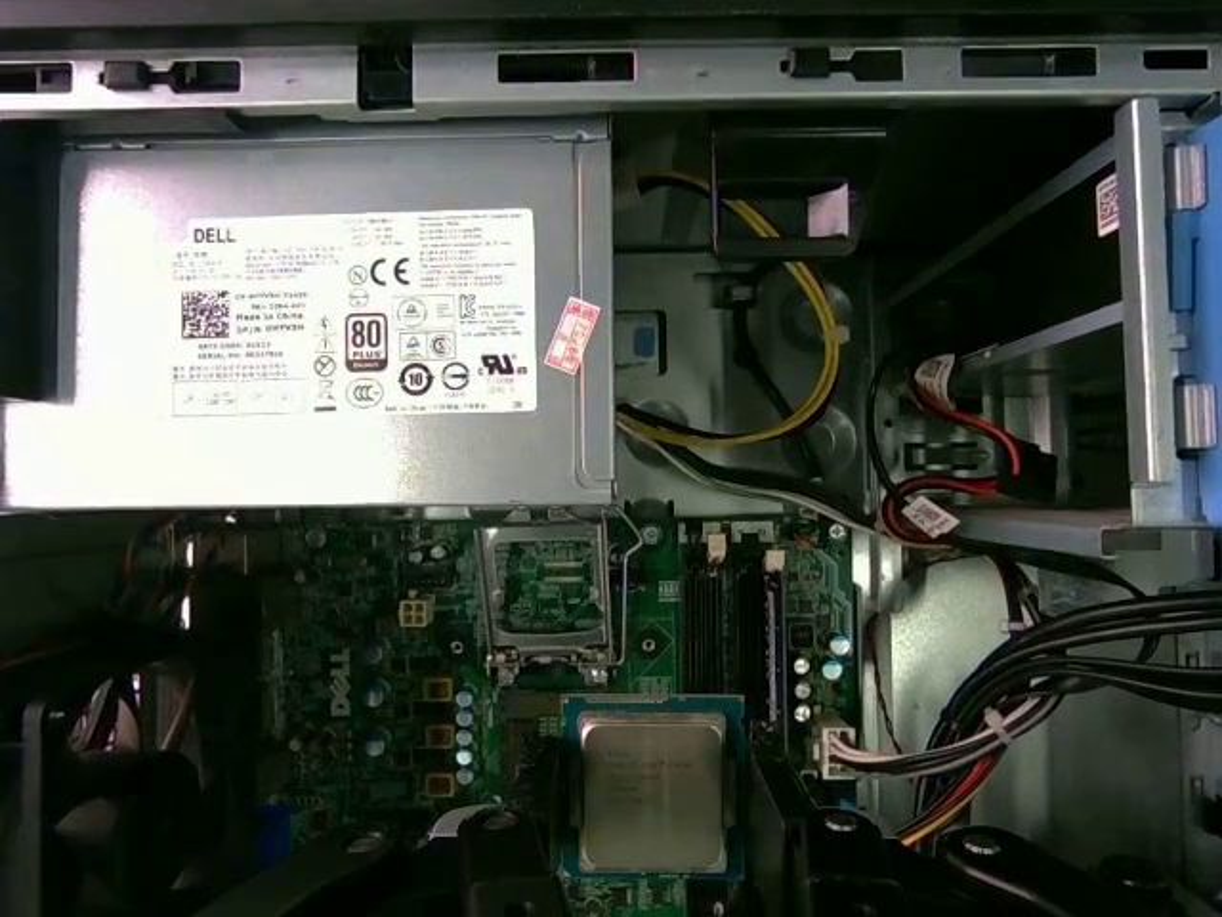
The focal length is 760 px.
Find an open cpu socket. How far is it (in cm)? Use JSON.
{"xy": [550, 597], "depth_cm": 29.6}
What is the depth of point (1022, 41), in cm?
14.8
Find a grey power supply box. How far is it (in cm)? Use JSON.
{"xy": [306, 306], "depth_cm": 15.7}
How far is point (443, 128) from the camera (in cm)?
15.7
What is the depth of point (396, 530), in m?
0.297
